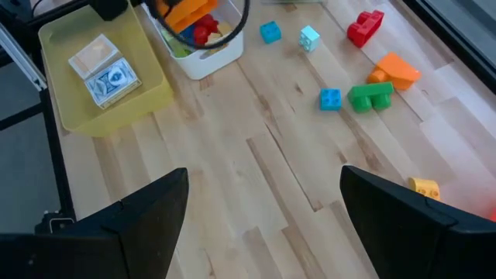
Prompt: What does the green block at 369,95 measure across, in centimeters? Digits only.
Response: 3.7

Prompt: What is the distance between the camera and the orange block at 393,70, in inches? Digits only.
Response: 16.4

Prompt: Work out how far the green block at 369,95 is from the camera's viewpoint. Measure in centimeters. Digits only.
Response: 40.8

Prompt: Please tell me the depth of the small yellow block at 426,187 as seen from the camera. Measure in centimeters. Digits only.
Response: 36.2

